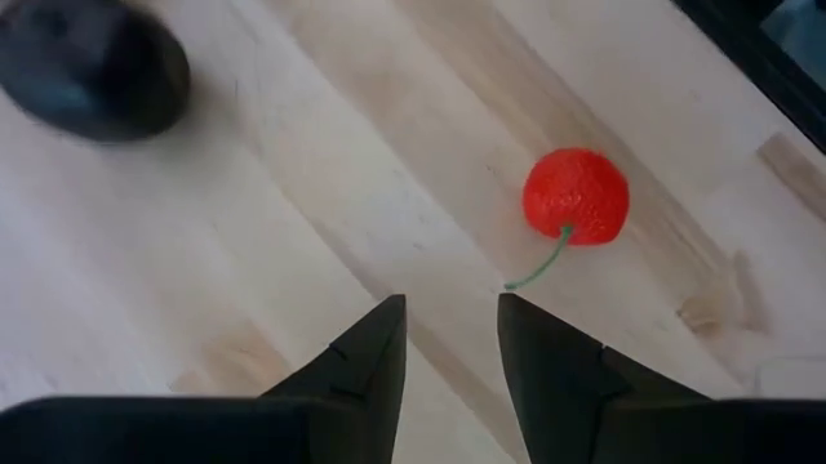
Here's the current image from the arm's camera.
Q: Looking at the gripper, is the green stem off to its left or its right?
A: right
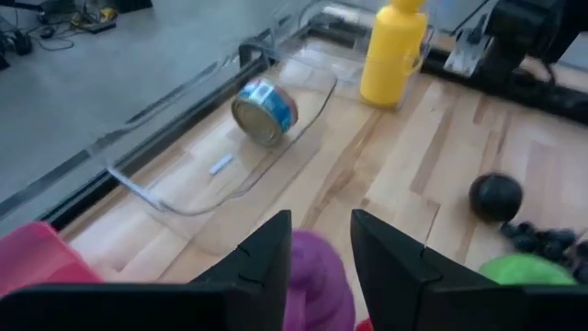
Q: Looking at the gripper, is the can off to its left or its right?
A: left
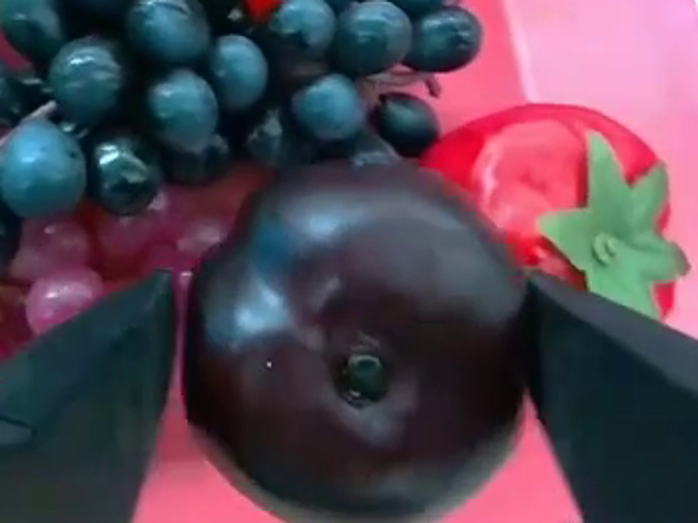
Q: Looking at the gripper, is the pink bin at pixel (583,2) off to its left or its right?
A: right
